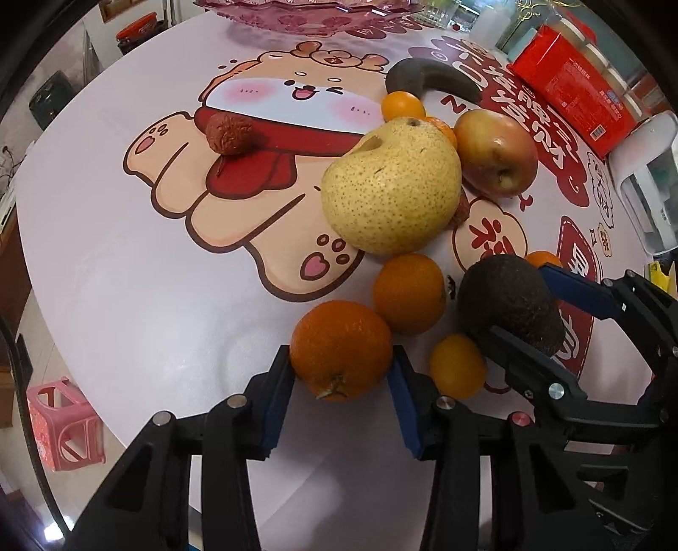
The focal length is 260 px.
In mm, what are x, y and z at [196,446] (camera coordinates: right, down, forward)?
(-44, 50, 62)

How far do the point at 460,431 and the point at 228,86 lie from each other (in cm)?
27.3

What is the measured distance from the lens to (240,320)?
129 mm

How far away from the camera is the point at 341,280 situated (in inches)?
5.57

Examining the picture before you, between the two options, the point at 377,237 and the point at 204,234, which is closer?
the point at 377,237

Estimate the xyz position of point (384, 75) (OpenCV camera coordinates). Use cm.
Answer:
(4.6, -20.9, 19.2)

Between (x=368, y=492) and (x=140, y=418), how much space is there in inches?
5.58

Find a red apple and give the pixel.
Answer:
(496, 157)

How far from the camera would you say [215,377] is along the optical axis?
4.75 inches

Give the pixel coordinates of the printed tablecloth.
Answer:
(127,276)

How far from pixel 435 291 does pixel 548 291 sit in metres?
0.069

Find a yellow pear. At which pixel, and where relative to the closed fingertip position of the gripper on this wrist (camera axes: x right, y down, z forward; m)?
(390, 191), offset (0.020, -0.071, -0.038)

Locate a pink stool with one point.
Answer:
(64, 424)

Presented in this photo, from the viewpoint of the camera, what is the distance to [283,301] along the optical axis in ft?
0.441

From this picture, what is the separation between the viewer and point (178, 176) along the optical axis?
0.140 meters

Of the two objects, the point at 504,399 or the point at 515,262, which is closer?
the point at 515,262

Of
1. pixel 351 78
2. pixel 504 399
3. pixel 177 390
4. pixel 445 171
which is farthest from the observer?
pixel 351 78

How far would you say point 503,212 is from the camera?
174 millimetres

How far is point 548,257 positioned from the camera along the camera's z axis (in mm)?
134

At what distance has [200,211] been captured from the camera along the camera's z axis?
13.7 cm

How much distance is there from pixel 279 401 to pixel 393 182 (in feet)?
0.295
